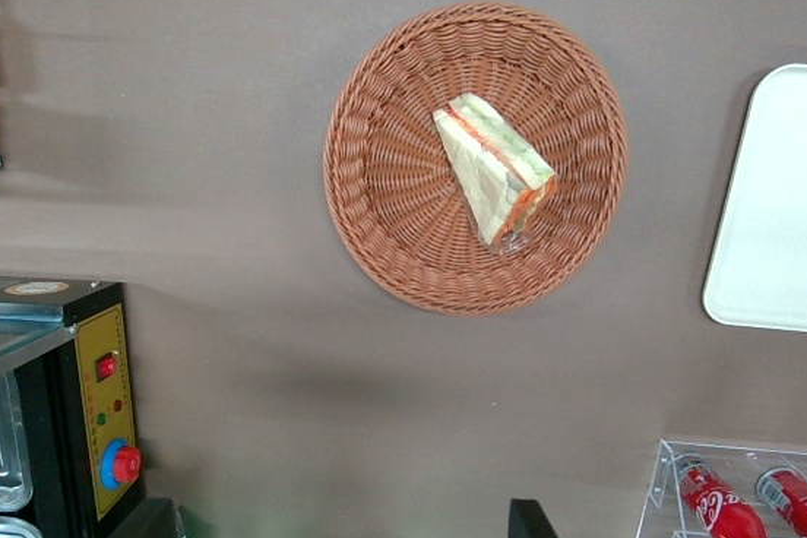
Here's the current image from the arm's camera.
left-right and up-down from the gripper's centerline to the sandwich - 0.116 m right / 0.123 m up
TCP approach offset of the sandwich - 0.348 m
